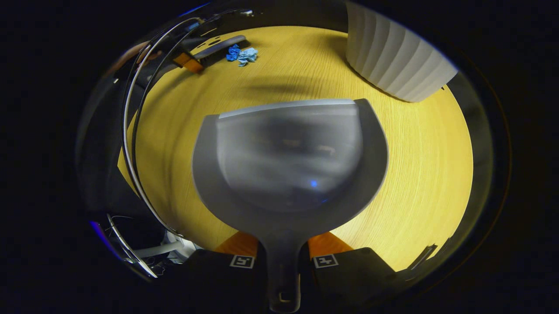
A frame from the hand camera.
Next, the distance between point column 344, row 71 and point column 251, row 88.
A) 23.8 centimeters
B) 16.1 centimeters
B)
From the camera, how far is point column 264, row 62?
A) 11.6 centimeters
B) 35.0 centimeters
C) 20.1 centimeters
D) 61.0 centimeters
C)
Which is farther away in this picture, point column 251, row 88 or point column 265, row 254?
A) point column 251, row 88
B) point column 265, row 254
A)
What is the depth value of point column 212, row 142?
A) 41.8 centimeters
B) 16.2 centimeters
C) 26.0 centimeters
B)
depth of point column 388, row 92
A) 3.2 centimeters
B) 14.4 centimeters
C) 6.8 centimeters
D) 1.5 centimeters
B)
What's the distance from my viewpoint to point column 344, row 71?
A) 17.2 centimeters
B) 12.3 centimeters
A)
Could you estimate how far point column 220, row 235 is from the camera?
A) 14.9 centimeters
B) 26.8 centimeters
A)
